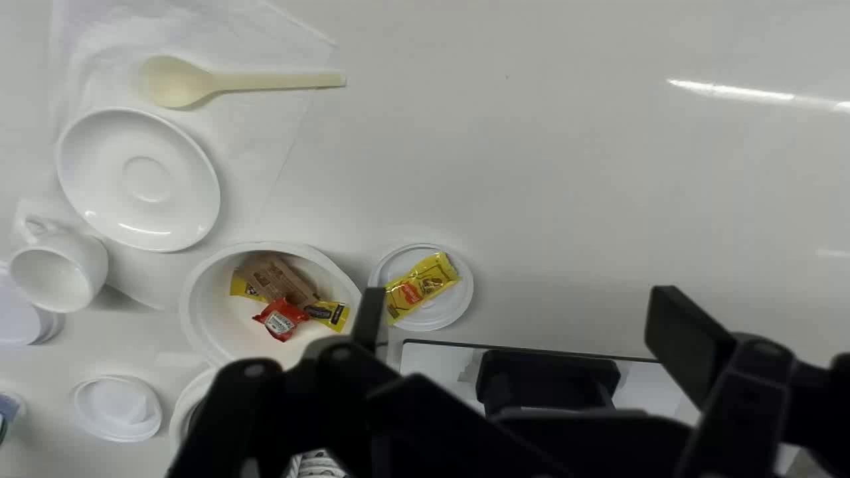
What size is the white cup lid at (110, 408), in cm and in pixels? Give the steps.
Actual size: about 9.0 cm
Endpoints: (73, 408), (161, 408)
Size in pixels = 161 - 73 = 88 px
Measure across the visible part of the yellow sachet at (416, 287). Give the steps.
Actual size: about 3.0 cm
Endpoints: (407, 273), (425, 300)
Size in pixels = sqrt((425 - 407)^2 + (300 - 273)^2) = 32 px
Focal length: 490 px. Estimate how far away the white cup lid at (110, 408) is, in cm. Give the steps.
Distance = focal length * actual size / size in pixels = 490 * 9.0 / 88 = 50.1 cm
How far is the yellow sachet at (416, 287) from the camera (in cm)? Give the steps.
Distance = focal length * actual size / size in pixels = 490 * 3.0 / 32 = 45.9 cm
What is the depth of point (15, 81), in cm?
35.7
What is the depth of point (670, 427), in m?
0.093
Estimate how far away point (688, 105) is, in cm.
38.6
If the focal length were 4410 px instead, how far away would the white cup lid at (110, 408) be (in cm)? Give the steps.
Distance = focal length * actual size / size in pixels = 4410 * 9.0 / 88 = 451.0 cm
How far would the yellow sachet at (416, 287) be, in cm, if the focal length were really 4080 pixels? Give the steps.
Distance = focal length * actual size / size in pixels = 4080 * 3.0 / 32 = 382.5 cm
